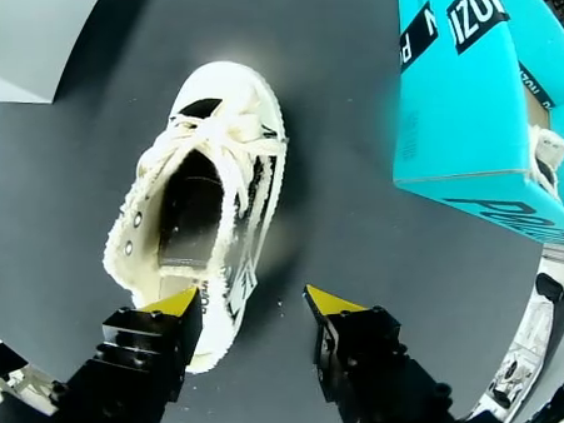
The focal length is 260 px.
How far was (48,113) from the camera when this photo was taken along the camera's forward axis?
0.639 feet

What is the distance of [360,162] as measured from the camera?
0.243 meters

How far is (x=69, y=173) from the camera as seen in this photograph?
205mm

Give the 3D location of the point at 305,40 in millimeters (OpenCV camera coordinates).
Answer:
(29, -174, 229)

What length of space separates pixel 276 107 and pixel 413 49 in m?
0.172

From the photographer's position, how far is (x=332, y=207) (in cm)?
24.2

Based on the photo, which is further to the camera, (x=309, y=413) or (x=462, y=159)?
(x=309, y=413)

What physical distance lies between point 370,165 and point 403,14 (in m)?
0.205

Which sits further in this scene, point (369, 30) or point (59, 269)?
point (369, 30)

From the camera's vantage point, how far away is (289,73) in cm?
22.9

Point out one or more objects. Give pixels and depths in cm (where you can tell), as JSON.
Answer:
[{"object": "shoe", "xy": [204, 200], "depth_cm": 16.1}, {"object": "shoebox", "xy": [478, 86]}]

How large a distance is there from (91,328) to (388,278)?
0.328 metres

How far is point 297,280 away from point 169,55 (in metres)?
0.255

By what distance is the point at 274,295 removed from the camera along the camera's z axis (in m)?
0.240

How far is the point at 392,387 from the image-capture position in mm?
56

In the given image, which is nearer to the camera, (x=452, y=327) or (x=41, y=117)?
(x=41, y=117)

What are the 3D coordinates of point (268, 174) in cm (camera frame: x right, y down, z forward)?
(-1.0, -2.6, 18.3)

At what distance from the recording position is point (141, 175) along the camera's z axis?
137 mm
